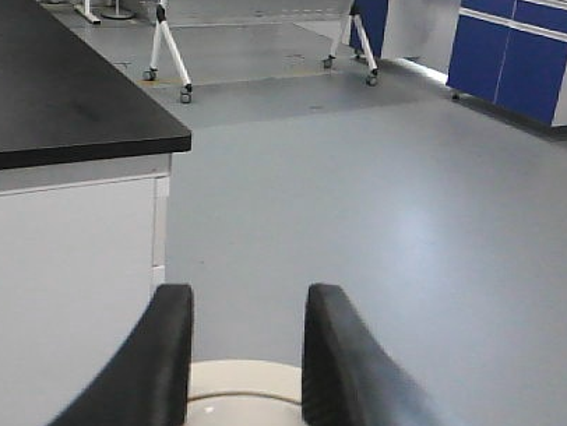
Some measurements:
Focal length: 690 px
Measured in 3D, the distance from the spot at pixel x=425, y=256 to the spot at pixel x=207, y=242 is 0.75 metres.
Measured in 3D, the distance from the spot at pixel x=435, y=282 to the spot at pixel x=148, y=261 is 1.39 metres.
Measured in 3D, the distance from the spot at pixel x=535, y=60 to the spot at pixel x=312, y=425 is 3.85 metres.
The camera is separated from the spot at pixel x=425, y=256 by 2.41 metres.
Between the spot at pixel x=535, y=60 and the spot at pixel x=27, y=375, the object deeper in the scene is the spot at pixel x=535, y=60.
From the camera's viewpoint, the closer of the spot at pixel x=148, y=261 and the spot at pixel x=435, y=282 is the spot at pixel x=148, y=261.
Of the spot at pixel x=207, y=242 and the spot at pixel x=312, y=425, the one with the larger depth is the spot at pixel x=207, y=242.
